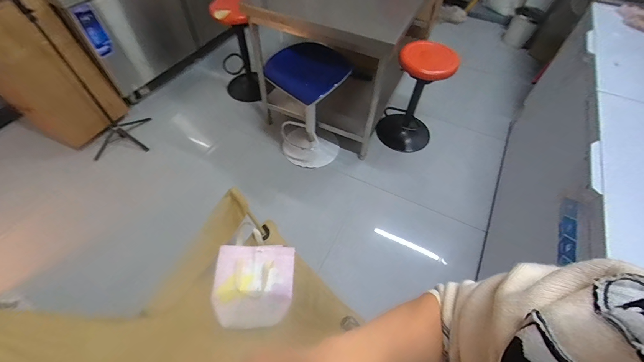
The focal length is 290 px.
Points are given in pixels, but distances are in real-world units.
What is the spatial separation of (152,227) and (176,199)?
192 millimetres

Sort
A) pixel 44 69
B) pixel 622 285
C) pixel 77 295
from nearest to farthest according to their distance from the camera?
pixel 622 285
pixel 77 295
pixel 44 69

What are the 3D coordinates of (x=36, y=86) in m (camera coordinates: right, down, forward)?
(-1.483, -0.492, 1.483)

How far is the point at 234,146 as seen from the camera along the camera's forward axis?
5.910 ft

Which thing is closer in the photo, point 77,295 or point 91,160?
point 77,295

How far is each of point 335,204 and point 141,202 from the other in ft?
3.566

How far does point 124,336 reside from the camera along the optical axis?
0.769 meters

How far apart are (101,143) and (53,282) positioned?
81.1 cm

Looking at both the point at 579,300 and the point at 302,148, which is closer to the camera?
the point at 579,300

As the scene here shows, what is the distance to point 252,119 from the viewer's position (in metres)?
1.944

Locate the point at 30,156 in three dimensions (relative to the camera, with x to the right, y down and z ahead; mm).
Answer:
(-1700, -142, 1669)

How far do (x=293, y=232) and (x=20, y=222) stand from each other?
1422mm

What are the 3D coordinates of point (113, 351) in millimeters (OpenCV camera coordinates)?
(-526, 429, 721)

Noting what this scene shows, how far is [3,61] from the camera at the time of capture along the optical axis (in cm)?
137.3

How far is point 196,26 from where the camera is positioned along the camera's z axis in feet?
6.584

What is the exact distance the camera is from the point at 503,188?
153.6 cm

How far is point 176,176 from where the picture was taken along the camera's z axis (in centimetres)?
168.5

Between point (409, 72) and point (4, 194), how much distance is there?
7.469 feet

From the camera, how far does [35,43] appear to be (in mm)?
1439

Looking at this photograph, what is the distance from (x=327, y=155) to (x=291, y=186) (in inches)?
11.47

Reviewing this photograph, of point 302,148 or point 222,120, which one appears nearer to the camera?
point 302,148

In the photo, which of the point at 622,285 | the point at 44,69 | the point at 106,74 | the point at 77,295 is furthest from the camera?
the point at 106,74

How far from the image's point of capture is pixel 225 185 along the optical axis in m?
1.691
